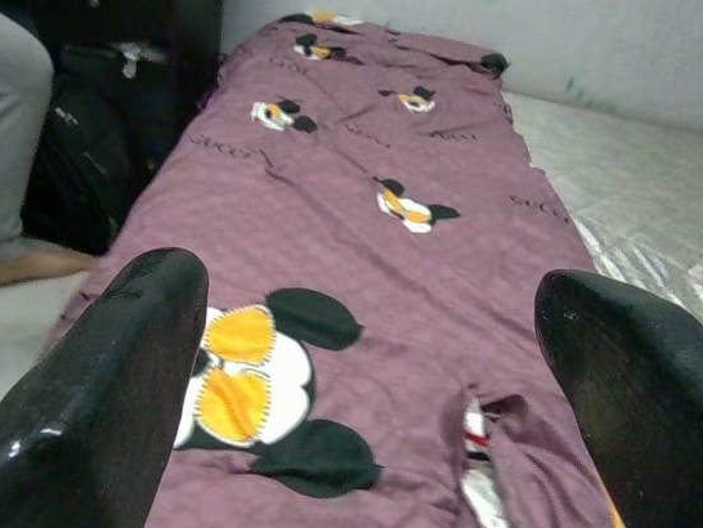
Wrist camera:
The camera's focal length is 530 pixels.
Of the spot at 290,260 and the spot at 86,133, the more distant from the viewpoint is the spot at 86,133.
The distance between the camera and the spot at 265,231 comes out to 64 centimetres.
The distance between the camera and the spot at 440,113 comes out to 107 centimetres.
The depth of the spot at 505,148 is 99 centimetres.
From where the picture was taken, the spot at 509,386 is about 45 centimetres away.
In the real scene, the spot at 505,148 and the spot at 428,520 are separated by 78 centimetres, point to point.
The camera sees the spot at 428,520 at a depth of 36 centimetres.
